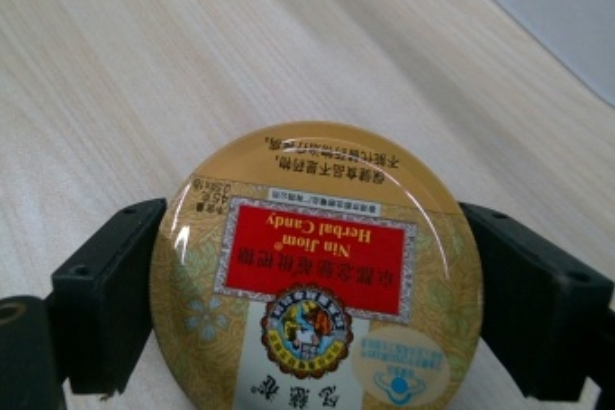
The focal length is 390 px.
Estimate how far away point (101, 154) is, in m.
0.126
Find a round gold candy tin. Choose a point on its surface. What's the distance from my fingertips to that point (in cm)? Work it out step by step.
Where the fingertips would meet: pixel (299, 215), depth: about 11.2 cm
Round gold candy tin: pixel (314, 282), depth: about 7.3 cm
Ahead = object depth - fingertip depth = 7.3 - 11.2 = -3.9 cm
Right of the fingertips: about 0.0 cm
Down from the fingertips: about 1.0 cm
Straight-line distance = sqrt(ahead^2 + right^2 + down^2) = sqrt((-3.9)^2 + 0.0^2 + 1.0^2) = 4.0 cm
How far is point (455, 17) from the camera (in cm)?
13.8
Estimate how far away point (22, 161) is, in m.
0.125
